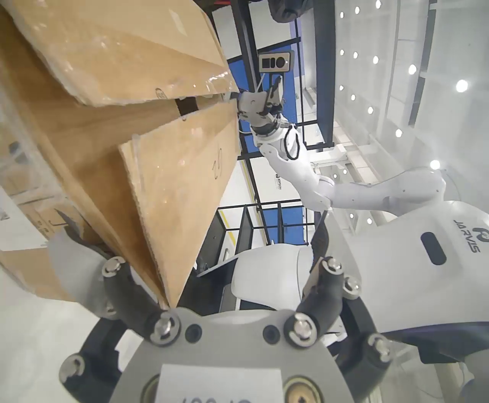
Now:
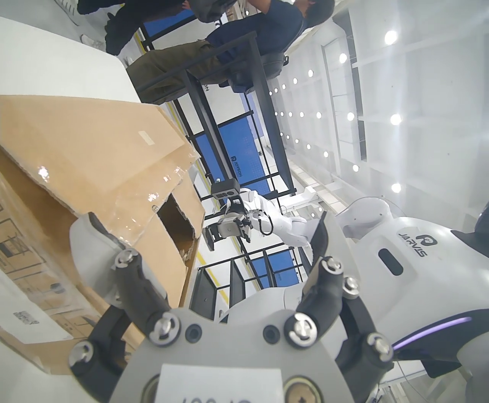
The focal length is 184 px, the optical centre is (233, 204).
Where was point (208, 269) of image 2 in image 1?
[220, 210]
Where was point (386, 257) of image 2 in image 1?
[430, 242]
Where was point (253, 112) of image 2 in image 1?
[300, 40]
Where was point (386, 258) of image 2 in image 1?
[429, 244]
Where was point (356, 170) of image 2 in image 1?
[398, 135]
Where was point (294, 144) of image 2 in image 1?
[337, 92]
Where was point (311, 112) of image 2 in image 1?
[367, 55]
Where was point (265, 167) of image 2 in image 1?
[299, 114]
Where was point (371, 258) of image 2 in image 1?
[411, 240]
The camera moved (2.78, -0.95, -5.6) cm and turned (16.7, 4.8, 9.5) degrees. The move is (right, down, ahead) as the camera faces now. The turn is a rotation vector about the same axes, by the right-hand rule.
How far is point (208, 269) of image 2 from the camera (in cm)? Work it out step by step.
In image 1: (220, 210)
Lens distortion: small
With the camera's turn undone = (220, 210) rotated by (-16.7, -4.8, -9.5) degrees = (209, 270)
Disparity in x = 209 - 208 = 1 px, too small to triangulate
Depth by eye: about 200.4 cm
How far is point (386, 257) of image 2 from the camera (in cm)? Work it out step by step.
In image 1: (430, 242)
Lens distortion: too large to triangulate
Depth by eye: about 37.4 cm
